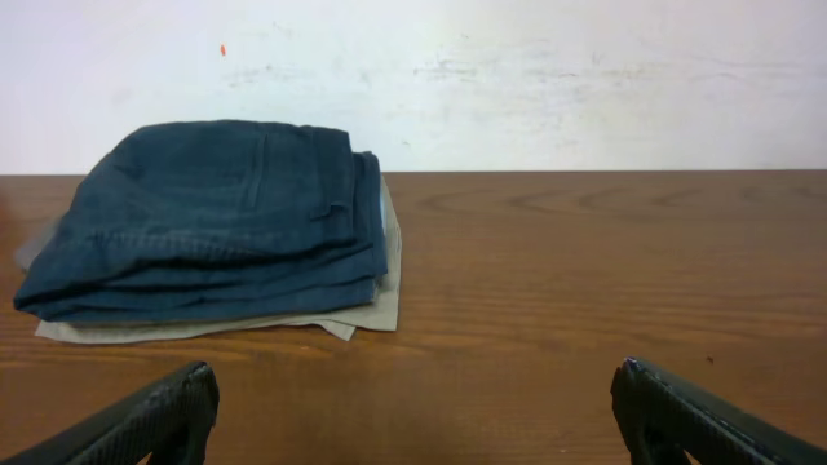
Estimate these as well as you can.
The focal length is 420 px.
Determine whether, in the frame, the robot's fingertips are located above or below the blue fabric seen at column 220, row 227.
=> Below
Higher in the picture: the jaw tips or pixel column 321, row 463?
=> The jaw tips
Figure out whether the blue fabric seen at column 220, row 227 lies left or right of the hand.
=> Left
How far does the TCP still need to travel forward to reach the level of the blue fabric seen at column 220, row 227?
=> 20.7 cm
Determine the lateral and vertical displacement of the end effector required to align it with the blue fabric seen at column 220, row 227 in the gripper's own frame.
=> Left by 14.4 cm, down by 6.0 cm
